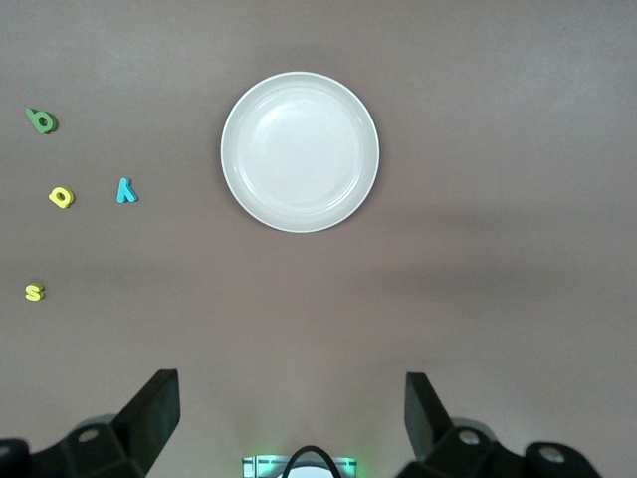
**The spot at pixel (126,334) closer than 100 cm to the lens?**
Yes

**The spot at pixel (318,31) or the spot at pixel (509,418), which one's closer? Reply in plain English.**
Between the spot at pixel (318,31) and the spot at pixel (509,418), the nearer to the camera turns out to be the spot at pixel (318,31).

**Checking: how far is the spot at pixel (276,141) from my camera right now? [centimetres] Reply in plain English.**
The range from the camera to the spot at pixel (276,141) is 49.7 cm.

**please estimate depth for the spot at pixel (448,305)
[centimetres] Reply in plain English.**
In this image, the depth of the spot at pixel (448,305) is roughly 57.4 cm.

